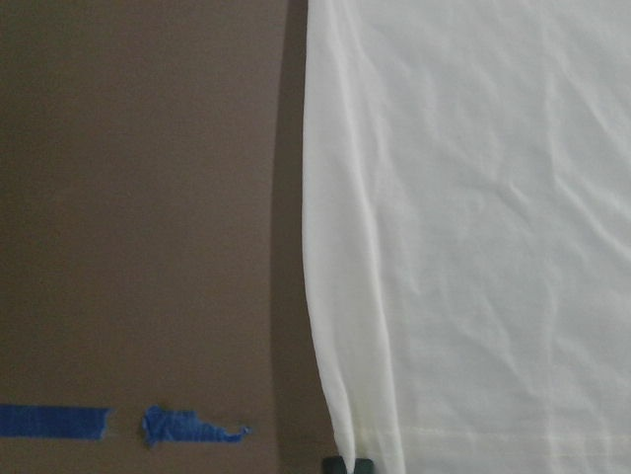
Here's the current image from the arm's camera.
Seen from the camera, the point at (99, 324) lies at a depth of 16.0 cm.
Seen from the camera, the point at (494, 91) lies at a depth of 21.2 cm.
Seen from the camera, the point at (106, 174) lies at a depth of 16.9 cm.
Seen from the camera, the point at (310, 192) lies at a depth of 18.5 cm.
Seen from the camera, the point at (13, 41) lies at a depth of 16.9 cm.
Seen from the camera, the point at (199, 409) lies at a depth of 16.3 cm.
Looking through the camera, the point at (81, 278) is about 16.1 cm away.
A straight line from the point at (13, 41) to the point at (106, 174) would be 6.1 cm long.
